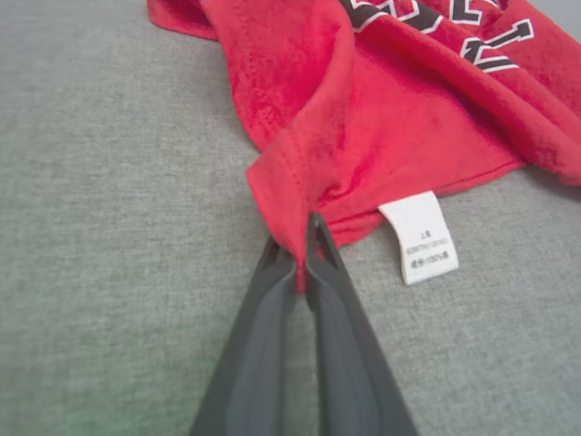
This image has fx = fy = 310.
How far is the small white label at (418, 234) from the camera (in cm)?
12.0
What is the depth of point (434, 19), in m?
0.192
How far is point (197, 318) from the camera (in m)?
0.089
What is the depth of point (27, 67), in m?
0.131
